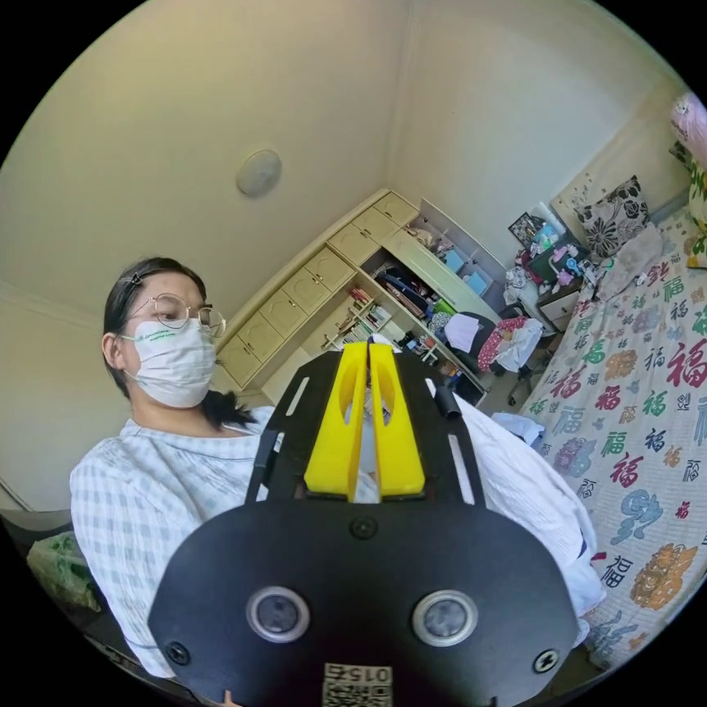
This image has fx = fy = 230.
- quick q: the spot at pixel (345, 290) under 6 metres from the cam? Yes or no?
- yes
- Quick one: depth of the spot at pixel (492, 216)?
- It's 1657 millimetres away.
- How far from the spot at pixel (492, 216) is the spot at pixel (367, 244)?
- About 1317 millimetres, straight-line.
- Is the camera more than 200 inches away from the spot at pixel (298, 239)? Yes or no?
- no
